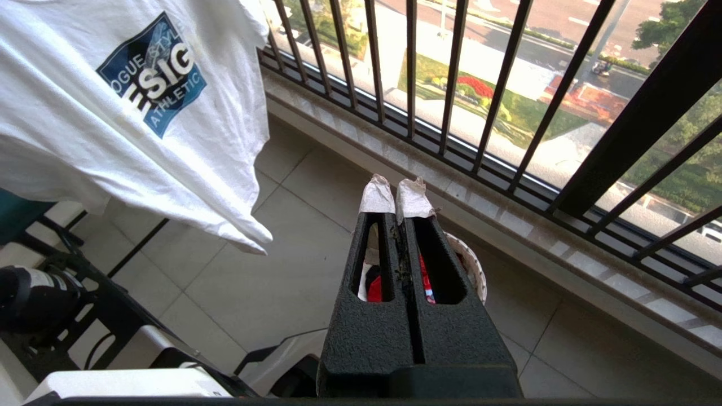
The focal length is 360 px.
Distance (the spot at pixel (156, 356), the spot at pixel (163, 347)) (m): 0.014
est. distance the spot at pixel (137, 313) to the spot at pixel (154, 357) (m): 0.072
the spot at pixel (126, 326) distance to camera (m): 0.510
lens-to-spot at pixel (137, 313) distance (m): 0.516
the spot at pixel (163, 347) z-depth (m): 0.485
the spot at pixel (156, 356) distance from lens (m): 0.482
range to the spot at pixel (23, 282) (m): 0.471
